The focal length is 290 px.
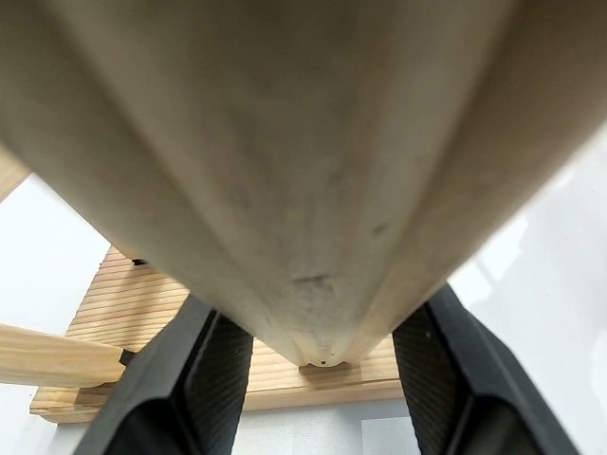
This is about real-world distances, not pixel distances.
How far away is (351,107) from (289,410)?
0.164 m

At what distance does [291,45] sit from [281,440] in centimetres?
17.1

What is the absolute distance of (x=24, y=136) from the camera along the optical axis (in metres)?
0.032

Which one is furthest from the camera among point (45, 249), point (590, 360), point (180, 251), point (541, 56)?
point (45, 249)

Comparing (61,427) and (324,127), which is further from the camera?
(61,427)

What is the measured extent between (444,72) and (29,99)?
0.136 feet

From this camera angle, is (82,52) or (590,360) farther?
(590,360)

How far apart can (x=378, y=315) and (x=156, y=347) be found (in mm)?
50

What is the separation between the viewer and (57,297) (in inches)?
9.23

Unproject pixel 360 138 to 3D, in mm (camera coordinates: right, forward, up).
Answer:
(5, 32, 12)

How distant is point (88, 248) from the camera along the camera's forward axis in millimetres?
264

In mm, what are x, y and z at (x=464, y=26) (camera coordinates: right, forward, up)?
(13, 24, 19)

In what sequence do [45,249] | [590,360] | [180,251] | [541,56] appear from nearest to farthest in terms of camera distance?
[541,56]
[180,251]
[590,360]
[45,249]

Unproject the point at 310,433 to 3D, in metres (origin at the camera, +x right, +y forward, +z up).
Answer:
(-0.002, 0.148, -0.096)

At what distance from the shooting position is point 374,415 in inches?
5.81

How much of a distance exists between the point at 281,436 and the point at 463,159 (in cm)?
16.2

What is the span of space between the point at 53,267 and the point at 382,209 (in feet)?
1.065

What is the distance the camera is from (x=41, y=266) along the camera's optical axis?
0.260m

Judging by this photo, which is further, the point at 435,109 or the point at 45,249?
the point at 45,249

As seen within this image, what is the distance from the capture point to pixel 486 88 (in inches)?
1.13

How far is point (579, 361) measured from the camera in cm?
14.9

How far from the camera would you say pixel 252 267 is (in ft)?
0.171

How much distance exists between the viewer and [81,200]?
0.131 ft
